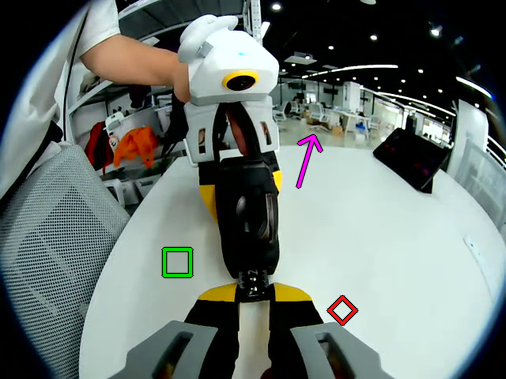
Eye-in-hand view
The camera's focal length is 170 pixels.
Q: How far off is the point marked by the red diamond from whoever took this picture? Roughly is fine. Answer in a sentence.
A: Its depth is about 10 cm.
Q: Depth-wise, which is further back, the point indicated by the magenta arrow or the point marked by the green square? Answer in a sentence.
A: The point indicated by the magenta arrow is further away.
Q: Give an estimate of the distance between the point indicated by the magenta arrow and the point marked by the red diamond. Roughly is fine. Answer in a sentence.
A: It's about 379 cm.
